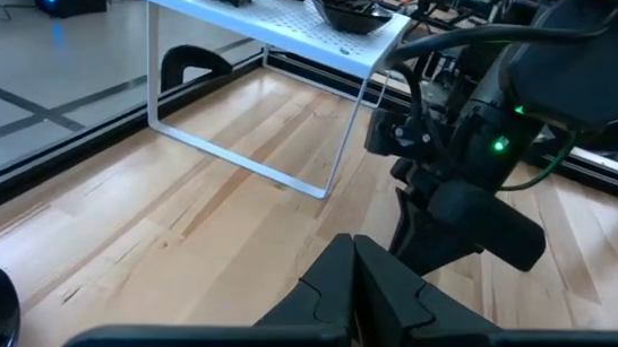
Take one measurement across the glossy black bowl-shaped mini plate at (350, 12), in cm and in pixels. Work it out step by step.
Real size ≈ 7.8 cm
Edge pixels: (315, 6), (388, 20)
Size in pixels = √((388 − 315)² + (20 − 6)²) = 74 px
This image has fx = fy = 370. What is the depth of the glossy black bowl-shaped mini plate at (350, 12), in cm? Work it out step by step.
Depth = focal length × real size ÷ size in pixels = 370 × 7.8 ÷ 74 = 39.0 cm
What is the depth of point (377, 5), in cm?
40.9
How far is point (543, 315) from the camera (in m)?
0.347
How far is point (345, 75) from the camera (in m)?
0.681
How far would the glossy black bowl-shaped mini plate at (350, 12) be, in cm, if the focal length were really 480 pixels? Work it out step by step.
Depth = focal length × real size ÷ size in pixels = 480 × 7.8 ÷ 74 = 50.6 cm
